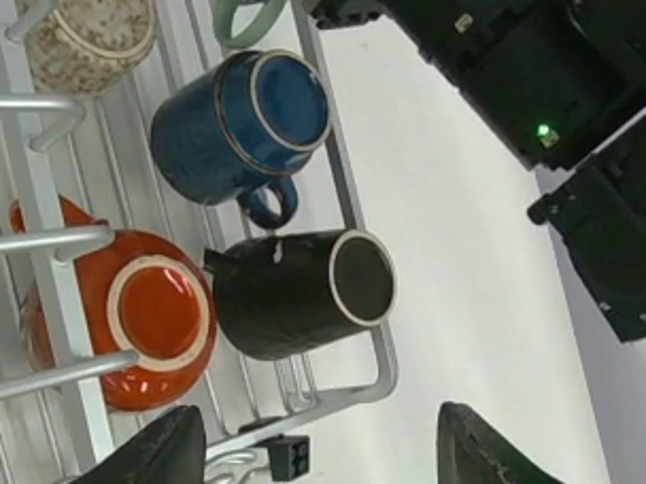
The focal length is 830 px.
<question>At what distance from the camera does pixel (x=381, y=423) appear?
A: 58.4 centimetres
B: 26.8 centimetres
C: 127.3 centimetres</question>
<answer>A</answer>
<question>Pixel (x=428, y=323) vs pixel (x=241, y=35): is the first one farther from the camera?
A: Yes
B: No</question>
<answer>A</answer>
<question>how about pixel (x=451, y=470), is it farther than 7.4 centimetres from the camera
A: No
B: Yes</question>
<answer>B</answer>
<question>Which one is closer up, pixel (x=109, y=96) or pixel (x=377, y=209)?
A: pixel (x=377, y=209)
B: pixel (x=109, y=96)</question>
<answer>B</answer>
